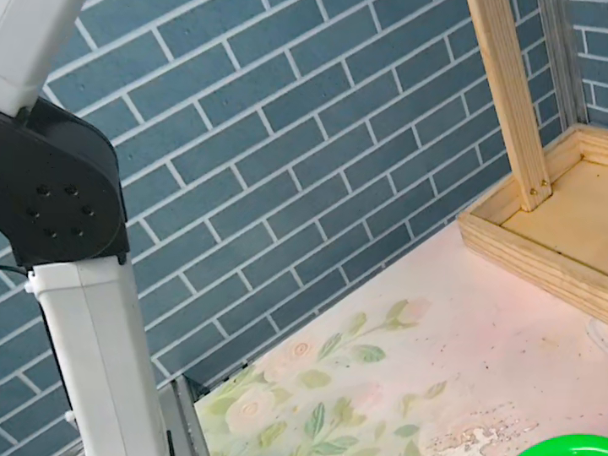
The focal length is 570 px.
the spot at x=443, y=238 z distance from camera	80.1 cm
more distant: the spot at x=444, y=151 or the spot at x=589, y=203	the spot at x=444, y=151
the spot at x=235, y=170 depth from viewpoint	77.9 cm
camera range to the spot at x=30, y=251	39.5 cm
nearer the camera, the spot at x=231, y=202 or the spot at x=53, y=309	the spot at x=53, y=309
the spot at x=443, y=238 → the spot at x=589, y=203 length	20.6 cm
